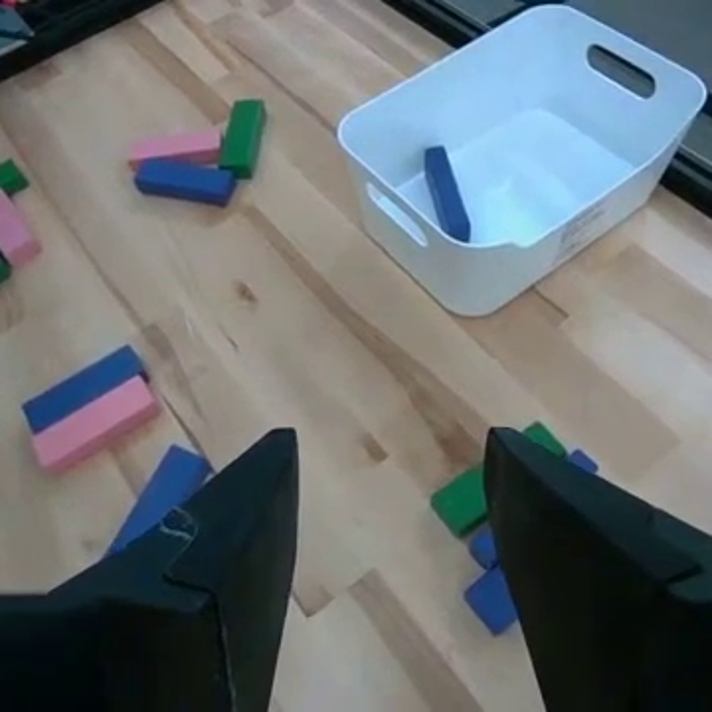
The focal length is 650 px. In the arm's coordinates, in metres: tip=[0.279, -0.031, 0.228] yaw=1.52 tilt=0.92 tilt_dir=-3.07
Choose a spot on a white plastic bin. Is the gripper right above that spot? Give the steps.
White plastic bin: at (586, 169)
Spot straight below the gripper: (438, 645)
Offset right in the image ~ 0.125 m
Offset up in the image ~ 0.309 m
Image right, in the arm's axes = (cos(yaw), sin(yaw)) = (cos(1.52), sin(1.52)) = (0.051, 0.999)
Image up, in the arm's axes = (-sin(yaw), cos(yaw)) = (-0.999, 0.051)
Move = offset right * image right + offset up * image up = 0.125 * (0.051, 0.999) + 0.309 * (-0.999, 0.051) = (-0.302, 0.141) m
Target = tip + move = (0.279, -0.031) + (-0.302, 0.141) = (-0.023, 0.110) m
Distance to move = sqrt((-0.302)**2 + 0.141**2) = 0.333 m
Lined up (within 0.02 m)? 0.333 >= 0.02, so no
